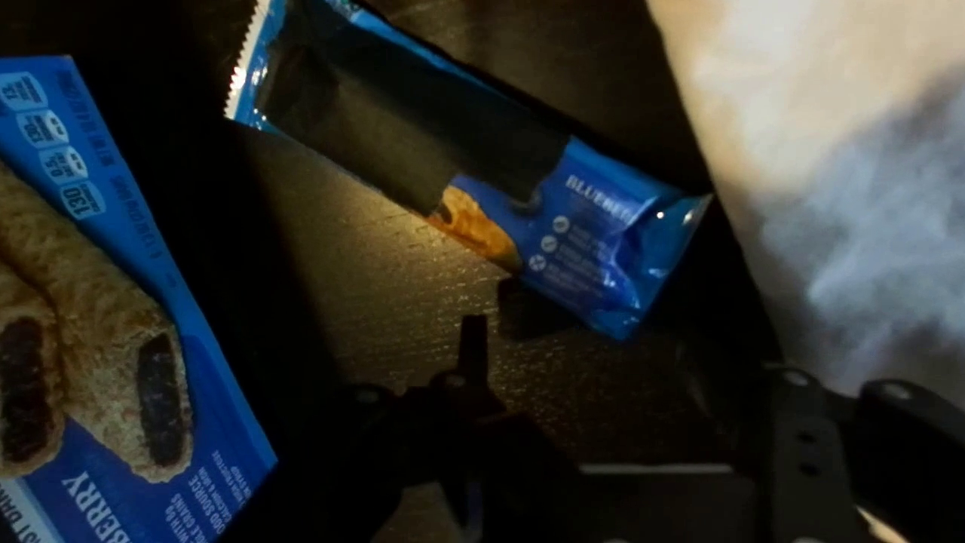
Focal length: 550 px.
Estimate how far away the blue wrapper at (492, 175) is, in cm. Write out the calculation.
Real size ≈ 13.0 cm
Edges: (246, 41), (670, 272)
Apparent size = √((670 - 246)² + (272 - 41)²) = 483 px
Distance from the camera = focal length · real size / apparent size = 550 · 13.0 / 483 = 14.8 cm
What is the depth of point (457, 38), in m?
0.150
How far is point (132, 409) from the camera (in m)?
0.177
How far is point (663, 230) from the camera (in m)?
0.142
